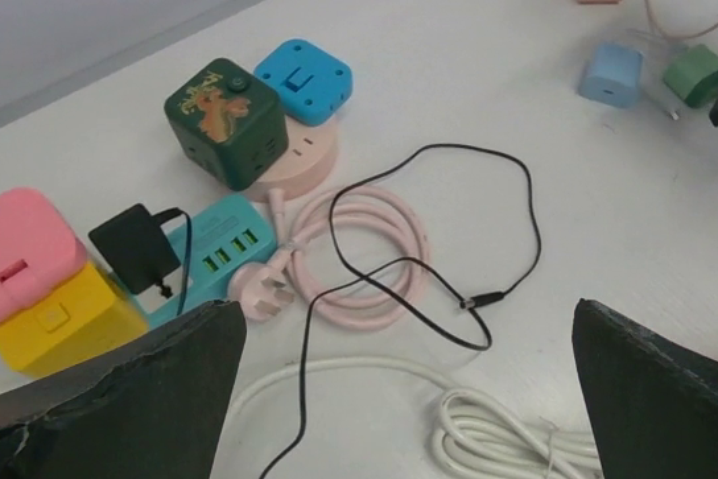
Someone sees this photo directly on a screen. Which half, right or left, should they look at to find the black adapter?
left
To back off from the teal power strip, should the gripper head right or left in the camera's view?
right
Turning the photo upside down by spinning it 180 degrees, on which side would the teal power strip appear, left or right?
right
